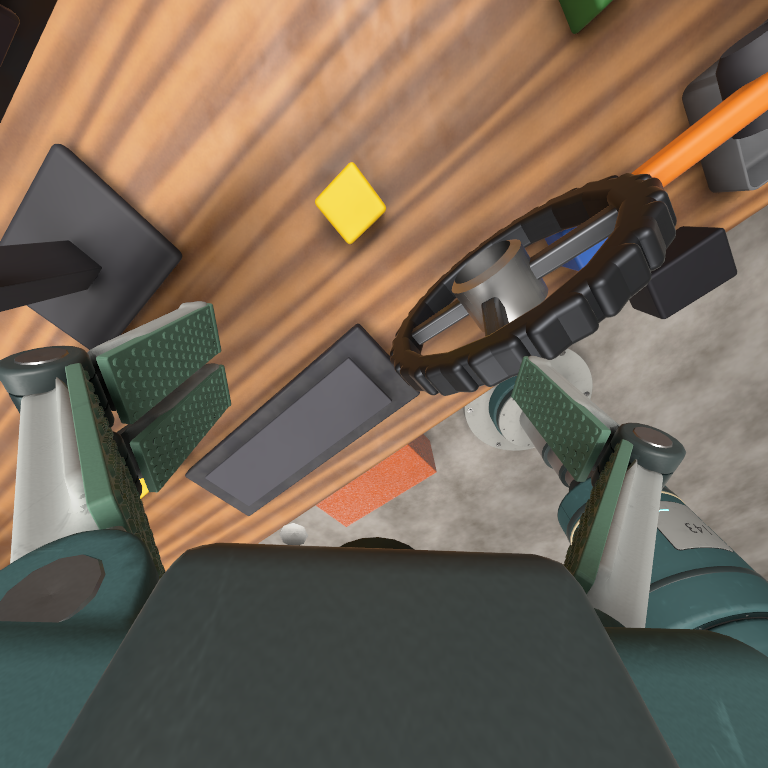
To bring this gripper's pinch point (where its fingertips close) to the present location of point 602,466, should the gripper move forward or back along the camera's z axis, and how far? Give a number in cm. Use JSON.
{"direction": "back", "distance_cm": 5.5}

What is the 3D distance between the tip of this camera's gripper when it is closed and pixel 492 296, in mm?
150

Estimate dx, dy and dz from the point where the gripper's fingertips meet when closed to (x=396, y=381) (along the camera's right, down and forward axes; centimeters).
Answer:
(2.6, 0.5, 31.2)

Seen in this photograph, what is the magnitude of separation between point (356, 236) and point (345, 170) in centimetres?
6.4

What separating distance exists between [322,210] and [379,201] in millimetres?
65

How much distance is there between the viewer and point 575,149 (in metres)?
0.368

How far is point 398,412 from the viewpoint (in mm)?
542

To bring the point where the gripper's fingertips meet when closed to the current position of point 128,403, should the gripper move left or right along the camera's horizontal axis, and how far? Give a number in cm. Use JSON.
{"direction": "left", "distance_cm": 8.2}

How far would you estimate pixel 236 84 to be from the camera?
0.338 m

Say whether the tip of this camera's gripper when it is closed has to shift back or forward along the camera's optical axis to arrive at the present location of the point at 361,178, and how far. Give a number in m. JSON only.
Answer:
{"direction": "forward", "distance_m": 0.162}

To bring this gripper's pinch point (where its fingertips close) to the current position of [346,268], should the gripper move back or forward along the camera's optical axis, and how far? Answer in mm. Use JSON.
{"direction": "forward", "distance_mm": 253}

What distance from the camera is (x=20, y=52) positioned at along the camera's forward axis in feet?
0.530

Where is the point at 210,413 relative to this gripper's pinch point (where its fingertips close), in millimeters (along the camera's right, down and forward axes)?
(-84, 25, -13)

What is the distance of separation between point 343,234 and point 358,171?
64 millimetres

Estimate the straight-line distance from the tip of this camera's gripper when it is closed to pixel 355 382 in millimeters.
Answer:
302

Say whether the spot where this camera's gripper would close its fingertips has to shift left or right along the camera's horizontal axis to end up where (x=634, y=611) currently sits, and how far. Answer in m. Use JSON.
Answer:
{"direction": "right", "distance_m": 0.059}

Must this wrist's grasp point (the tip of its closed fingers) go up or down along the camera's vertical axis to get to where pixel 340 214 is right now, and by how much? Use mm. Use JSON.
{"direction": "up", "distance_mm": 182}

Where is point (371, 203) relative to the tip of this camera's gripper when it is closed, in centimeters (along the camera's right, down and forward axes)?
(-0.8, -19.2, 17.3)

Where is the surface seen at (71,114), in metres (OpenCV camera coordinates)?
(-0.347, -0.299, 0.348)

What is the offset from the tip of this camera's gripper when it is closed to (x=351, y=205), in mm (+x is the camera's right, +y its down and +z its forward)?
(-30, -190, 174)
